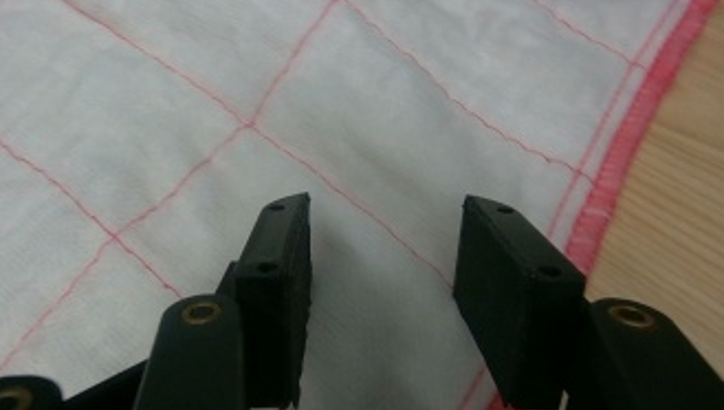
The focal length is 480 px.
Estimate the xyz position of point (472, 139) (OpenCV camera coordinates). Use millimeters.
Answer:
(30, -18, 132)

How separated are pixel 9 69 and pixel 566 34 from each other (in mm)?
167

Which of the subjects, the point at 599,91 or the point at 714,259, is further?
the point at 599,91

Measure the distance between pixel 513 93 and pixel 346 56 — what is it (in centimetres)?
5.0

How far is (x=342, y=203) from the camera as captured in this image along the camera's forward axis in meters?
0.11

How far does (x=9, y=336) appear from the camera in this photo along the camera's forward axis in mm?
86

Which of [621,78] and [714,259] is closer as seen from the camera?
[714,259]

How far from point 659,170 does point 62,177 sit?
0.15 metres

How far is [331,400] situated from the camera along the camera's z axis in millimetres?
89

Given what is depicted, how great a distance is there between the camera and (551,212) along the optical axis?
4.85 inches

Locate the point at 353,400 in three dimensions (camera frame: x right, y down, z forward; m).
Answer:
(-0.002, 0.037, 0.089)

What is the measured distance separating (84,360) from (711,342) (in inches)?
5.22

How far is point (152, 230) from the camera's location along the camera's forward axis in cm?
11.4

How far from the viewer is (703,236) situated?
0.12 m

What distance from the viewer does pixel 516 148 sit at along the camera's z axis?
131mm

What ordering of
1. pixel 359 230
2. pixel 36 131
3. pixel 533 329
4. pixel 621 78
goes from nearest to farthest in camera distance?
pixel 533 329, pixel 359 230, pixel 36 131, pixel 621 78

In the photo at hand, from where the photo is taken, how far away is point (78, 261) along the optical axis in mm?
107

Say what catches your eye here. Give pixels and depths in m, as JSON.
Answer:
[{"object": "cloth", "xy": [91, 117], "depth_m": 0.126}]
